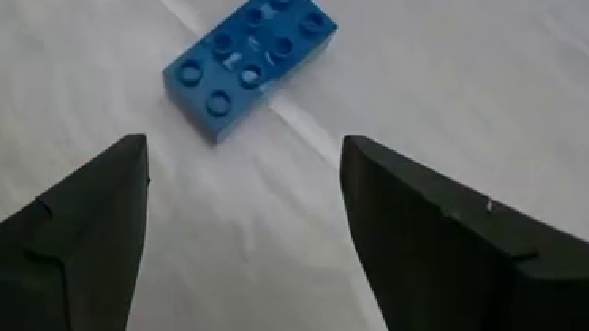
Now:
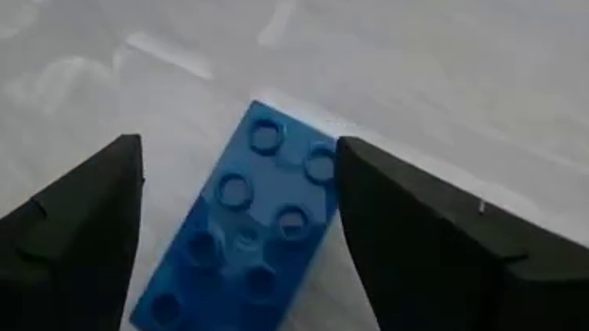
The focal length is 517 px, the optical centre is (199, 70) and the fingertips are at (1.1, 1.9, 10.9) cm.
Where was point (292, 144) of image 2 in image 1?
[297, 7]
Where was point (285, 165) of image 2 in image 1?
[289, 17]
